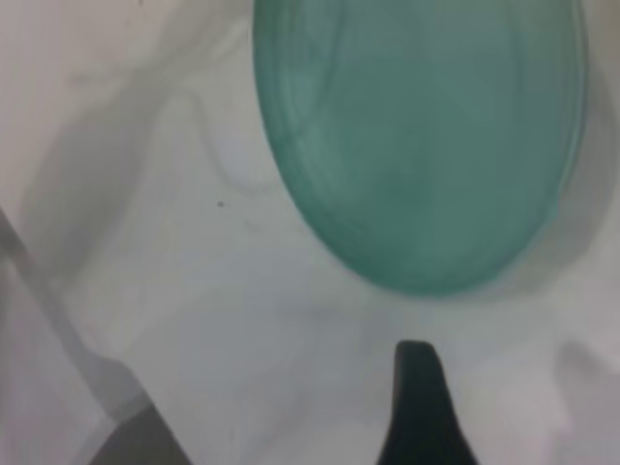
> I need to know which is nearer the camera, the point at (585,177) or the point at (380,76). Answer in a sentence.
That's the point at (585,177).
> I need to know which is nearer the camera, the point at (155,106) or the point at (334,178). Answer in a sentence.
That's the point at (334,178).
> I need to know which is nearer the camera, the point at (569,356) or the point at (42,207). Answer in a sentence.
That's the point at (569,356).
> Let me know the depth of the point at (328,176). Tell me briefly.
Roughly 37 cm.
